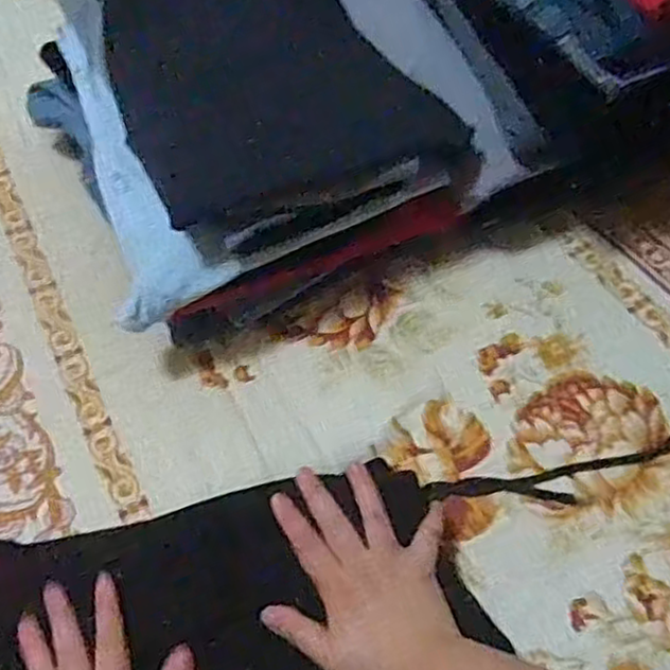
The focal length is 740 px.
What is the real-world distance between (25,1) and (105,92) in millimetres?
357

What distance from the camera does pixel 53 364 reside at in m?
0.631

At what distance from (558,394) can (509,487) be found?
9.5 centimetres

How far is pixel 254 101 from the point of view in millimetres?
641

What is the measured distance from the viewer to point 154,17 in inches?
24.58

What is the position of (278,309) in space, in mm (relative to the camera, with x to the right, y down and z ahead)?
(-53, -24, 687)

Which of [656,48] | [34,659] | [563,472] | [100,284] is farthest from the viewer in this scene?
[100,284]

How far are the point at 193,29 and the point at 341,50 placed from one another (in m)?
0.134

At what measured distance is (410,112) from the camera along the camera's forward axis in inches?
24.99

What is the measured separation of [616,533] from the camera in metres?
0.595

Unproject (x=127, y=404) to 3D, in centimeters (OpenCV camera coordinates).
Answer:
(-17.6, 5.9, 62.3)

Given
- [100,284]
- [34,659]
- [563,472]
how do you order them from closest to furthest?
[34,659] → [563,472] → [100,284]

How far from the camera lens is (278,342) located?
669 mm

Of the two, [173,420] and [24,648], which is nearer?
[24,648]

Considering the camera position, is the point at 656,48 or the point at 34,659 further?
the point at 656,48

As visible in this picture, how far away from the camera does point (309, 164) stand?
65.0cm

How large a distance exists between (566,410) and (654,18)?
30.8 cm

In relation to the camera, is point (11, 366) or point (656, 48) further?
point (11, 366)

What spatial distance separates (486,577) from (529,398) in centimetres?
15.0

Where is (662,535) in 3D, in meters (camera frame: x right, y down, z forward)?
(0.244, 0.149, 0.596)

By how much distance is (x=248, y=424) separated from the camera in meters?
0.629

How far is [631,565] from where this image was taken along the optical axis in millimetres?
585

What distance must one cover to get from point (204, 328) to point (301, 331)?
0.088 meters
